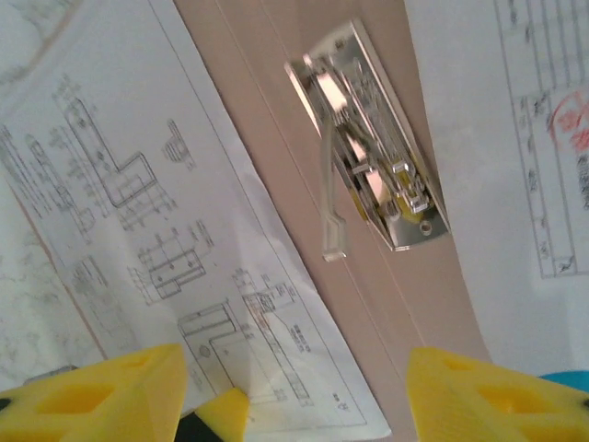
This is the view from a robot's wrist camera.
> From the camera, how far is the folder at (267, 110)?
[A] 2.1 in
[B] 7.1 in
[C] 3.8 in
B
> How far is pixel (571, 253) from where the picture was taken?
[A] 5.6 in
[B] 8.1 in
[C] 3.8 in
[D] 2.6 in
A
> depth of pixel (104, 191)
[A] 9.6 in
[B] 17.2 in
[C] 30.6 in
A
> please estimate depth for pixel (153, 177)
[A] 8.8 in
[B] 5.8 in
A
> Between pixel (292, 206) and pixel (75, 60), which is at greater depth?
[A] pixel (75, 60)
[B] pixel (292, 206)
A
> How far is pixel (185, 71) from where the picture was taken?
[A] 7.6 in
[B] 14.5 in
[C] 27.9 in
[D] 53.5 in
A
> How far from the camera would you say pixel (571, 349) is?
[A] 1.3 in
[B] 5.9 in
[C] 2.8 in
B
